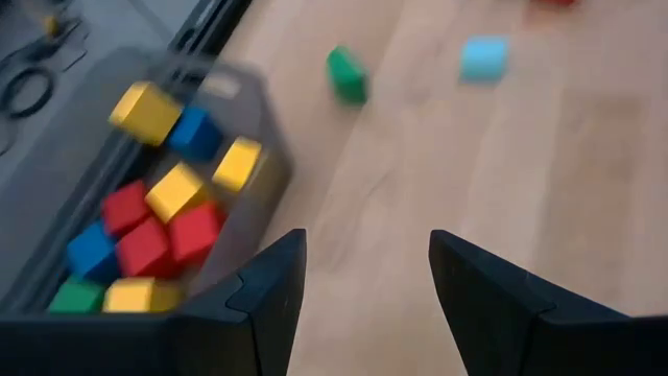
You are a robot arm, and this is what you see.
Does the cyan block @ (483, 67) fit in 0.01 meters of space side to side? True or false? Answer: false
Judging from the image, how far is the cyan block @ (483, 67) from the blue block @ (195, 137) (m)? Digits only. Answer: 0.224
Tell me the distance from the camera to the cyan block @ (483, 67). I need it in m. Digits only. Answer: 0.253
